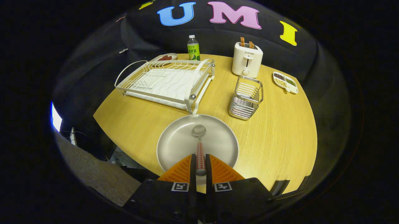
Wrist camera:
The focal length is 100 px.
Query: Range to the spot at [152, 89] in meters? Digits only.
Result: 0.385
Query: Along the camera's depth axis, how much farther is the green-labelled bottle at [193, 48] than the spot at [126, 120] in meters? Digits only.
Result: 0.084
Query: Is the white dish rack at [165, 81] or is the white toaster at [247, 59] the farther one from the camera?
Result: white dish rack
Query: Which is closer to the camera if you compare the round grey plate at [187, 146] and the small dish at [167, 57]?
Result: round grey plate
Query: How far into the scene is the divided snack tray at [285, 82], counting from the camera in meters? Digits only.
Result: 0.367
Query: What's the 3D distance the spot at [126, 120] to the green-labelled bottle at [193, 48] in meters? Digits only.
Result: 0.488
